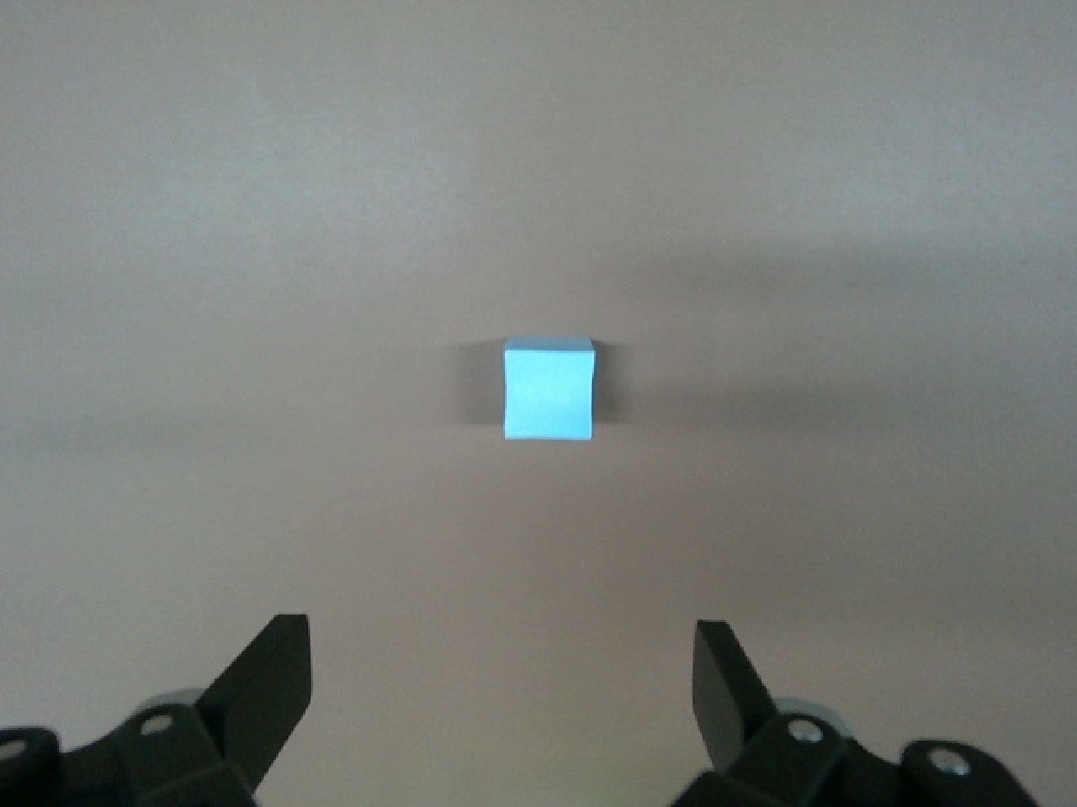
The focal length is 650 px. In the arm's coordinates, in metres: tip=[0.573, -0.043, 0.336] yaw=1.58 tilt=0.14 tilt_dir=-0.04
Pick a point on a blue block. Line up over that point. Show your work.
Blue block: pixel (547, 370)
Spot straight below the gripper: (530, 409)
Error right in the image ≈ 0.011 m
Error up in the image ≈ 0.025 m
Image right, in the arm's axes = (cos(yaw), sin(yaw)) = (cos(1.58), sin(1.58)) = (-0.009, 1.000)
Image up, in the arm's axes = (-sin(yaw), cos(yaw)) = (-1.000, -0.009)
Move = error right * image right + error up * image up = 0.011 * (-0.009, 1.000) + 0.025 * (-1.000, -0.009) = (-0.025, 0.011) m
New position = tip + move = (0.573, -0.043) + (-0.025, 0.011) = (0.548, -0.032) m
Distance to move = sqrt((-0.025)^2 + 0.011^2) = 0.027 m
Lined up before moving (within 0.02 m)? 0.027 >= 0.02, so no
